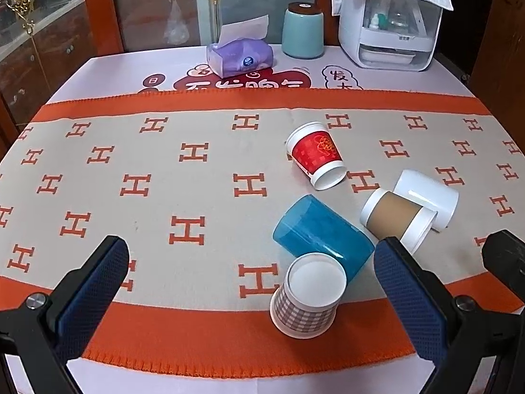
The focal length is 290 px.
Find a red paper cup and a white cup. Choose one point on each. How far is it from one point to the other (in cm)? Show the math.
Red paper cup: at (316, 155), depth ≈ 38.5 cm
White cup: at (428, 197), depth ≈ 32.6 cm
Difference in the image plane ≈ 15.2 cm
Depth difference = 38.5 - 32.6 = 5.9 cm
Straight-line distance = √(difference in the image plane² + depth difference²) = √(15.2² + 5.9²) = 16.3 cm
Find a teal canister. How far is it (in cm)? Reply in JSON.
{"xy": [302, 29], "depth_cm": 66.9}
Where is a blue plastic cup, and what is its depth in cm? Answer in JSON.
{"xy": [323, 238], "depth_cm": 28.9}
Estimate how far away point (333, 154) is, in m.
0.382
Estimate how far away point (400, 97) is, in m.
0.592
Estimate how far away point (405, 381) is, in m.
0.207
